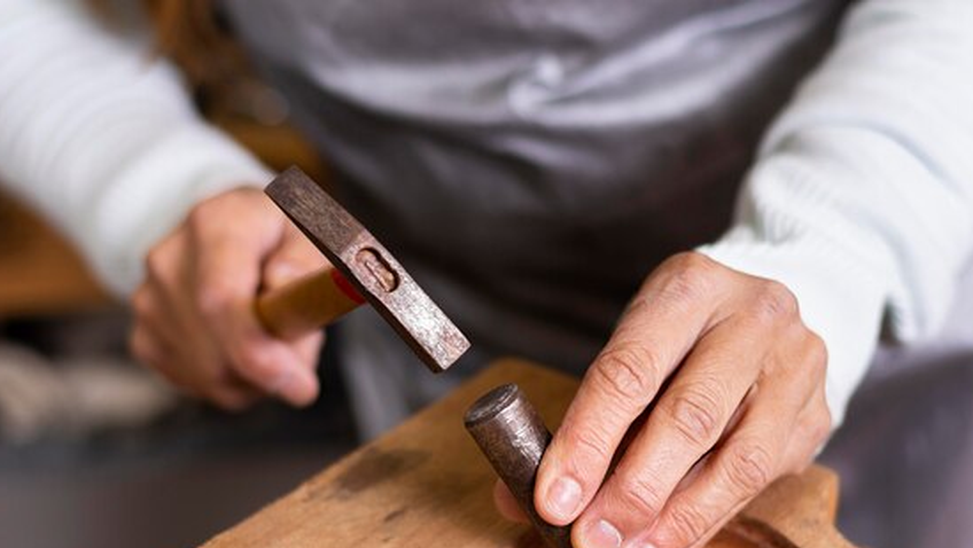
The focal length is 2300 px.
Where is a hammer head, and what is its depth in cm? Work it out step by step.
Position in the image: (369, 268)
Edge pixels: (279, 176), (456, 359)
Size in the image = √((456 − 279)² + (359 − 176)²) = 255 px
Physical size ≈ 8.8 cm
Depth = focal length × physical size / size in the image = 2300 × 8.8 / 255 = 79.4 cm
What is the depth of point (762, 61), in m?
1.077
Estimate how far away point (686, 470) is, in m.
0.829
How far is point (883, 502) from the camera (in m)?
1.194
